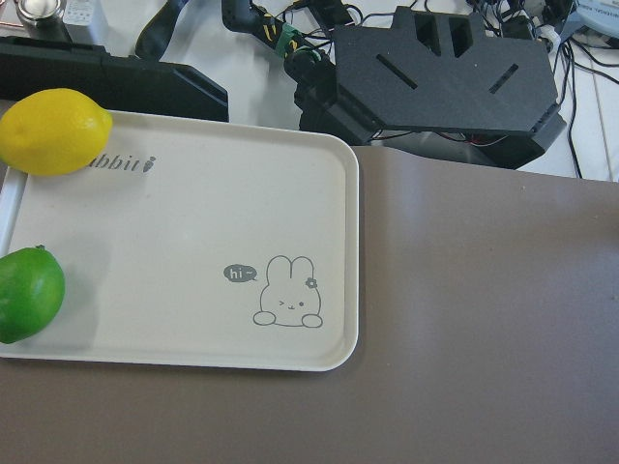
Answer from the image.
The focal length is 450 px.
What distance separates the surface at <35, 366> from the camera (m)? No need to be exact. Somewhere near 0.35 m.
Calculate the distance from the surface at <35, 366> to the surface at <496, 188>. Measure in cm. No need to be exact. Best guess: 45 cm.
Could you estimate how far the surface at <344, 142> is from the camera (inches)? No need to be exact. Around 18 in.
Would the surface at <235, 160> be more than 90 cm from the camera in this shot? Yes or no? no
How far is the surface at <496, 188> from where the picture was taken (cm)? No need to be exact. It's about 46 cm away.
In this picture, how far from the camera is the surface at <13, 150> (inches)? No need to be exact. Estimated at 14 in.
